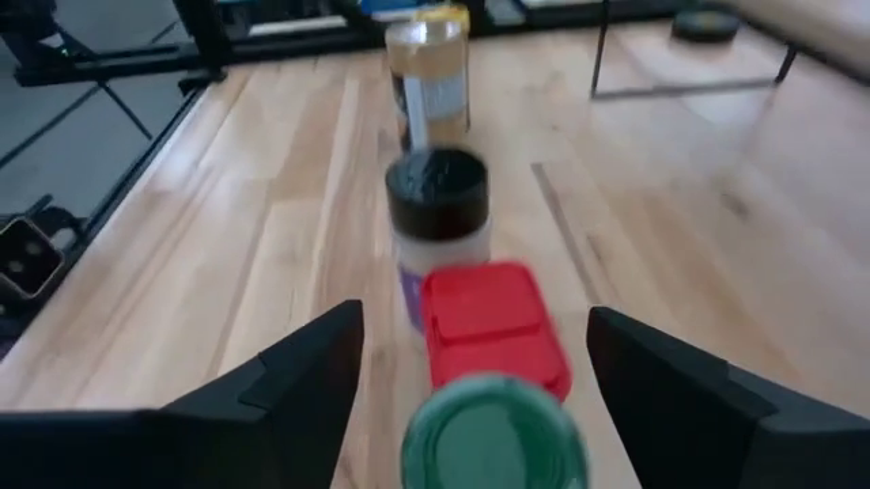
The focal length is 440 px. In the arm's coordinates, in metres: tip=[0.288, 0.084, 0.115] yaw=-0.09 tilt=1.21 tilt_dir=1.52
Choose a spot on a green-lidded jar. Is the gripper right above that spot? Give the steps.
Green-lidded jar: pixel (495, 428)
Going straight down, the gripper lands: below the image
Offset right in the image: about 0.003 m
Offset up in the image: about -0.017 m (measured in the arm's xy plane; from this camera angle, the point appears above the landing spot)
Image right, in the arm's axes = (cos(yaw), sin(yaw)) = (cos(-0.09), sin(-0.09)) = (0.996, -0.090)
Image up, in the arm's axes = (-sin(yaw), cos(yaw)) = (0.090, 0.996)
Move = offset right * image right + offset up * image up = 0.003 * (0.996, -0.090) + (-0.017) * (0.090, 0.996) = (0.001, -0.017) m
New position = tip + move = (0.288, 0.084) + (0.001, -0.017) = (0.289, 0.067) m
Distance to move = sqrt(0.001^2 + (-0.017)^2) = 0.017 m
Lined up (within 0.02 m)? 0.017 < 0.02, so yes
